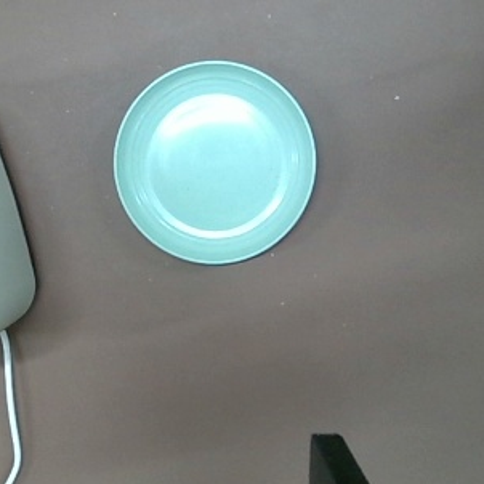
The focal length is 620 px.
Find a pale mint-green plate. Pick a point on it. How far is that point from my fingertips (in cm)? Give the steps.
Where the fingertips would meet: at (129, 446), depth: about 16.4 cm
Pale mint-green plate: at (215, 153), depth: about 62.3 cm
Ahead = object depth - fingertip depth = 62.3 - 16.4 = 45.9 cm
Right of the fingertips: about 5.7 cm
Down from the fingertips: about -12.1 cm
Distance = sqrt(ahead^2 + right^2 + down^2) = sqrt(45.9^2 + 5.7^2 + (-12.1)^2) = 47.8 cm
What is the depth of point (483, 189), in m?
0.607
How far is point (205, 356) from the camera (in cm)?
65.4
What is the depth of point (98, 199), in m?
0.650
